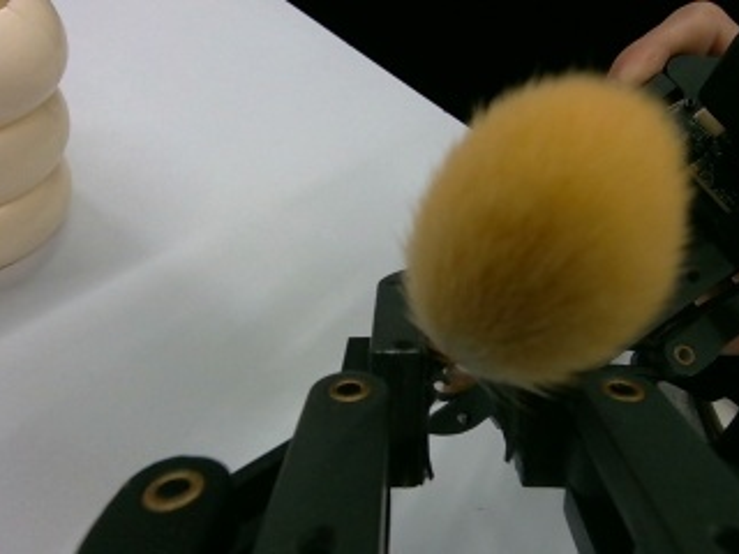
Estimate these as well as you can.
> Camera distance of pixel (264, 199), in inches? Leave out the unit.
12.1
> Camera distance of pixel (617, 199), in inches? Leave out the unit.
2.2
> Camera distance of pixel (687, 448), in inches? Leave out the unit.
2.3
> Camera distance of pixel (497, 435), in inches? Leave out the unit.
9.9
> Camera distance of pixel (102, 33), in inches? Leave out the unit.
14.2
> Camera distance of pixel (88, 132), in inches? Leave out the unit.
11.5
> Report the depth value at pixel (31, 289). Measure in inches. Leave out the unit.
8.6
